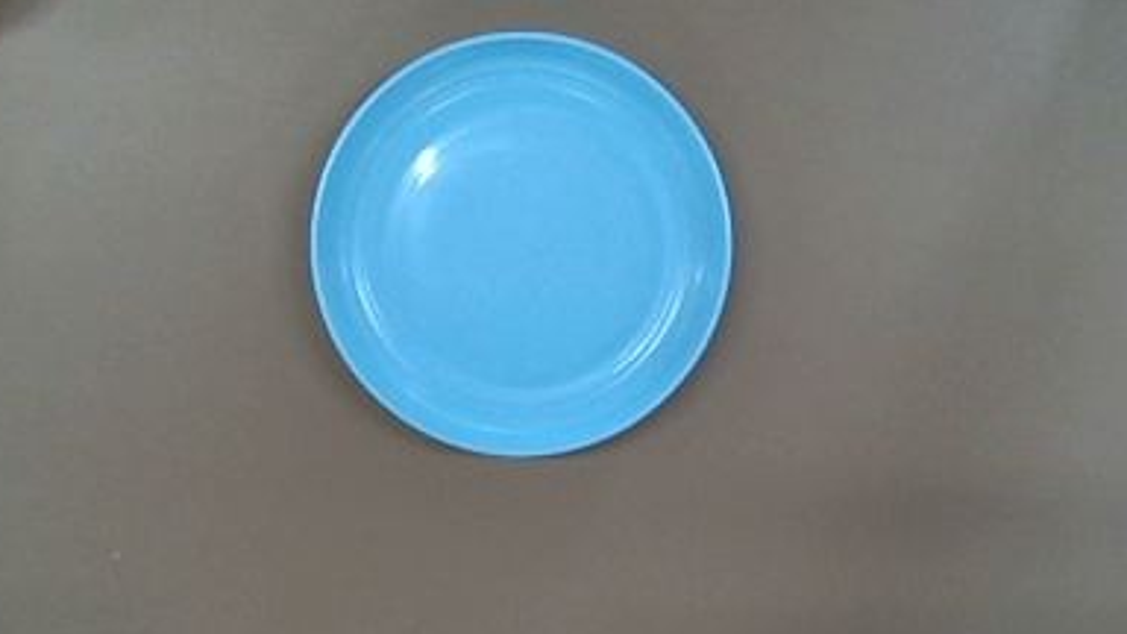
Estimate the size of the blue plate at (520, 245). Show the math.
Physical size ~ 20.1 cm
Edges: (371, 394), (670, 95)
Apparent size = sqrt((670 - 371)**2 + (394 - 95)**2) = 423 px
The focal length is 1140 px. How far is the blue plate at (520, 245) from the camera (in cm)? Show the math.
Distance from the camera = focal length * physical size / apparent size = 1140 * 20.1 / 423 = 54.2 cm
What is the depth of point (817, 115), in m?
0.549
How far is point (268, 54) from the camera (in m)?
0.547
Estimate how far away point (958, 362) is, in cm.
56.7
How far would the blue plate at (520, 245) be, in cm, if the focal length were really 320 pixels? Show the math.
Distance from the camera = focal length * physical size / apparent size = 320 * 20.1 / 423 = 15.2 cm
